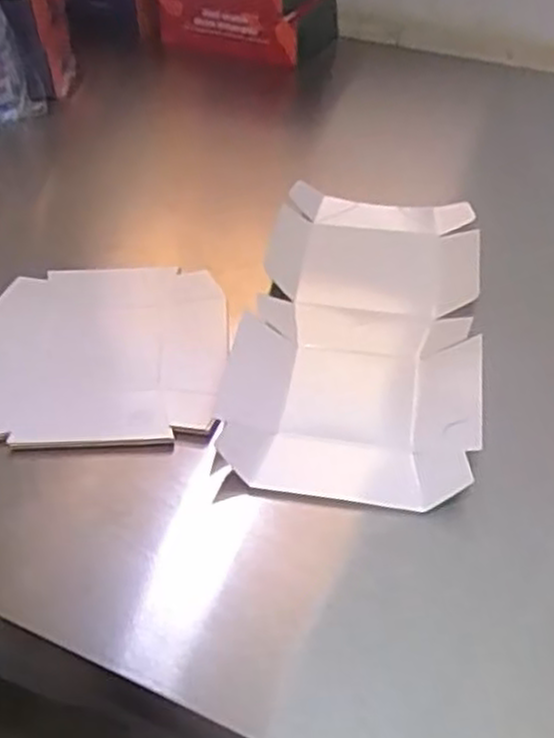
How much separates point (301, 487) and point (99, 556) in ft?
0.427

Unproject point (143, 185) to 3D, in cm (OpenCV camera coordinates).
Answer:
(-18.4, -25.2, 109.0)

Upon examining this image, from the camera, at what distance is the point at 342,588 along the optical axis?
446 millimetres

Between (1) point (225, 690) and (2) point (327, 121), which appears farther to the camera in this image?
(2) point (327, 121)

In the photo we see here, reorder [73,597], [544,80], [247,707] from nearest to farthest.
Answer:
[247,707]
[73,597]
[544,80]

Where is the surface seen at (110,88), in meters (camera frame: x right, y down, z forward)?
(-0.213, -0.357, 1.012)

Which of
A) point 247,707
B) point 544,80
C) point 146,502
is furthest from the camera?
point 544,80

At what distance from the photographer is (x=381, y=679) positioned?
404 millimetres

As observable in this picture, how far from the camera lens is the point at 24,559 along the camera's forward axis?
0.453m

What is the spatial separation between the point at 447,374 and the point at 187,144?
0.615 metres

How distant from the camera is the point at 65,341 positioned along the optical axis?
63.9cm

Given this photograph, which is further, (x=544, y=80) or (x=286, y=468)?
(x=544, y=80)

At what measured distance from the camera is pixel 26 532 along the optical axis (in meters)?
0.467

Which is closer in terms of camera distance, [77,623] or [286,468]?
[77,623]

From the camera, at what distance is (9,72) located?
2.673ft

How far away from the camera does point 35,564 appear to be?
1.482ft

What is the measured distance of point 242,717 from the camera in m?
0.389

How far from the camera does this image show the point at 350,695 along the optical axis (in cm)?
39.8

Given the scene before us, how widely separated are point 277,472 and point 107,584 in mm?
126

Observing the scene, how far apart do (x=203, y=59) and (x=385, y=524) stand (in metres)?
0.693

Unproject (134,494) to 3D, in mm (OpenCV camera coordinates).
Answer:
(-90, 79, 491)

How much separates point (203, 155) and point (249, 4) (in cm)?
19.6

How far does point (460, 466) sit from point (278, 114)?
62.5cm
